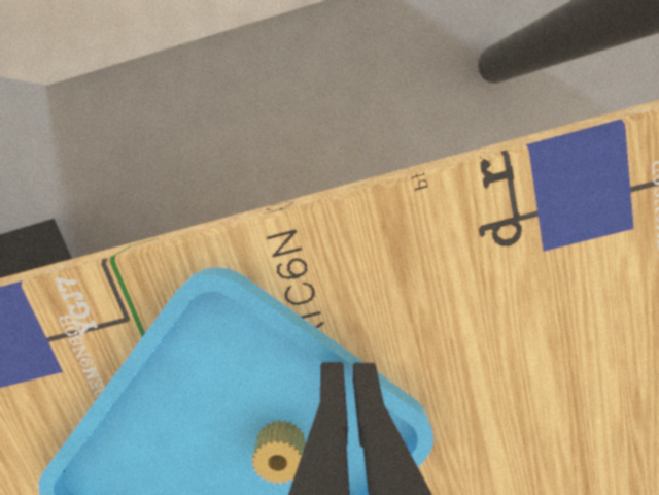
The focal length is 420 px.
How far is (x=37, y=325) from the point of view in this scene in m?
0.179

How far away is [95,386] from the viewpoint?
187mm

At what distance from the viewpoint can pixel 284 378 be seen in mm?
182

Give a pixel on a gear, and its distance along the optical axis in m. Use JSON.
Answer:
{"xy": [278, 443], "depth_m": 0.175}

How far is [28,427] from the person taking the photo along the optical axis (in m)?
0.193

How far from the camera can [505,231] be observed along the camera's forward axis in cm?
16.8

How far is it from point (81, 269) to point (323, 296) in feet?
0.331

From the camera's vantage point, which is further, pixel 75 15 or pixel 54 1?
pixel 75 15

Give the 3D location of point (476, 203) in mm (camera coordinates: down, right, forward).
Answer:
(-17, 58, 165)

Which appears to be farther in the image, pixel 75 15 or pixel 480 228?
pixel 75 15

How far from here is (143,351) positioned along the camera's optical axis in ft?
0.561

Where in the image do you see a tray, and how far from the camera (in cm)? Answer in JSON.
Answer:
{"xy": [214, 399], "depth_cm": 18.5}

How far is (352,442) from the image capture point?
191 millimetres

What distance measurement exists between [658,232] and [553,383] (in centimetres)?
7.6

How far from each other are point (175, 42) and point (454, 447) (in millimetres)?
1071

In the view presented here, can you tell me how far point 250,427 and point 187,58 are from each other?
104.1 cm

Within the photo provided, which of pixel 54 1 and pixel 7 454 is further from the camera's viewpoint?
pixel 54 1

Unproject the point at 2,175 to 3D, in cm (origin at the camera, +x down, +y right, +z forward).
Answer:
(-18.8, -86.0, 109.5)

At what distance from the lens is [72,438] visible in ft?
0.598
